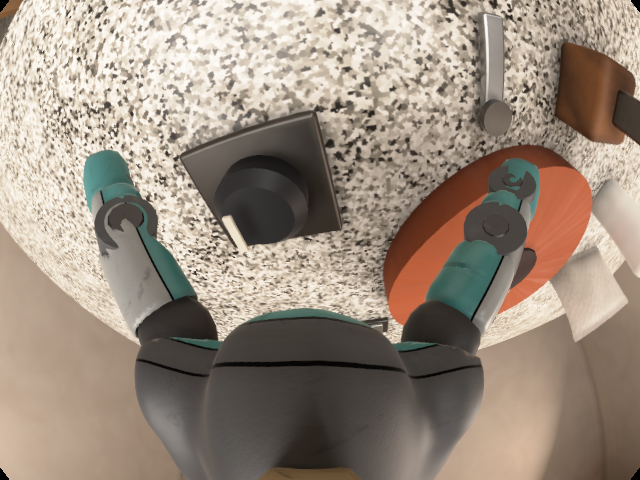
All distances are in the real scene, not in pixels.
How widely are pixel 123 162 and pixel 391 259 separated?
8.25 inches

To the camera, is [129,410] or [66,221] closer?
[66,221]

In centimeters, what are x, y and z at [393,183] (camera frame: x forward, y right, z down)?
(16.8, 5.5, -4.2)

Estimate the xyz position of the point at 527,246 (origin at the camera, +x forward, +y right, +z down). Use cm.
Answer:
(17.2, 20.7, 0.6)

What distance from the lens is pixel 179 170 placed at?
0.500 feet

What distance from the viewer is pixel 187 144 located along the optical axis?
13.8 cm

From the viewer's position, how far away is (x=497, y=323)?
0.425m

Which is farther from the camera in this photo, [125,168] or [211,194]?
[211,194]

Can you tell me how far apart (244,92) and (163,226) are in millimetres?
149

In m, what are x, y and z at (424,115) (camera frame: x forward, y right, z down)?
(0.128, 0.068, -0.081)

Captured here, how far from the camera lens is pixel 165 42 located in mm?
85

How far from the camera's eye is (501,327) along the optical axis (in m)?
0.456

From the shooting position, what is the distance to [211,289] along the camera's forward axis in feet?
0.886

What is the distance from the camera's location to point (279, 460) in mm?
21

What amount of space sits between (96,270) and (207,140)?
12.43 inches

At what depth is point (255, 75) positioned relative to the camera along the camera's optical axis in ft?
0.362

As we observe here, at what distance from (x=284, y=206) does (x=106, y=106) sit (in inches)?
6.38

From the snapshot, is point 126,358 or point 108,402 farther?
point 126,358

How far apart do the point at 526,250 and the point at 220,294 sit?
13.87 inches

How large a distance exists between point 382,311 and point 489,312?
0.282m

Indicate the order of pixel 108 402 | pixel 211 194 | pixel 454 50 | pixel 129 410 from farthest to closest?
pixel 129 410, pixel 108 402, pixel 211 194, pixel 454 50

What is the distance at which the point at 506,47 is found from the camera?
0.082 m

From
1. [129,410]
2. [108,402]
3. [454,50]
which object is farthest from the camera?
[129,410]
